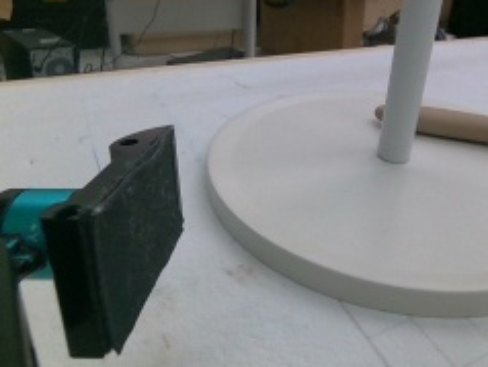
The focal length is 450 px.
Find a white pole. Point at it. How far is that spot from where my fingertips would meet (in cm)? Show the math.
Where the fingertips would meet: pixel (341, 160), depth ≈ 11.4 cm
White pole: pixel (407, 99), depth ≈ 23.5 cm
Forward = object depth - fingertip depth = 23.5 - 11.4 = 12.1 cm
Right of the fingertips ≈ 4.5 cm
Down from the fingertips ≈ -2.4 cm
Straight-line distance = sqrt(forward^2 + right^2 + down^2) = sqrt(12.1^2 + 4.5^2 + (-2.4)^2) = 13.1 cm
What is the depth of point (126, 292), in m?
0.07
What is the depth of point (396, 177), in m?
0.24
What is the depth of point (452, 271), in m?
0.17
